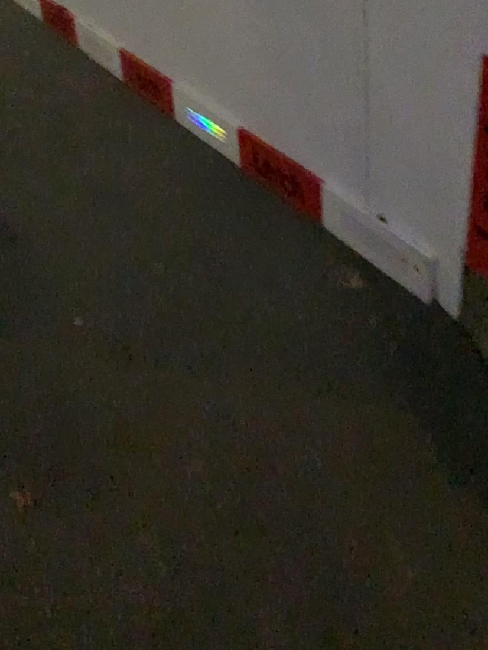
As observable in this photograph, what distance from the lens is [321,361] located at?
2.24 m

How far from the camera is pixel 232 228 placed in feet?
9.06

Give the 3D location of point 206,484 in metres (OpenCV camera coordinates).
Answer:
(-0.08, 0.33, 1.96)

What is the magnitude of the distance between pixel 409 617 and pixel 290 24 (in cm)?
160

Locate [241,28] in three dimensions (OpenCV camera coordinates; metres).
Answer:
(-0.01, -0.90, 2.80)

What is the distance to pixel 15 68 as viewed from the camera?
3994 mm

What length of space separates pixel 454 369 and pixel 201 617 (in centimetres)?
84

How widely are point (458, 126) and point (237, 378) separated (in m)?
0.77

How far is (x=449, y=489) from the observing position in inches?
74.4

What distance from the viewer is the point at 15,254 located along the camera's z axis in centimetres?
272

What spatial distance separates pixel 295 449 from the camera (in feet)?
6.62

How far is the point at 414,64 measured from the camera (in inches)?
82.3

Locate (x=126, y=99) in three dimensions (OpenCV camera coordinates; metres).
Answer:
(-0.46, -0.89, 3.64)

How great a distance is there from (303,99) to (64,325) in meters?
0.92

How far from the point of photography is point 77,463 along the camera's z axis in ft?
6.70

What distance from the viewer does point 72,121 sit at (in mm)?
3490
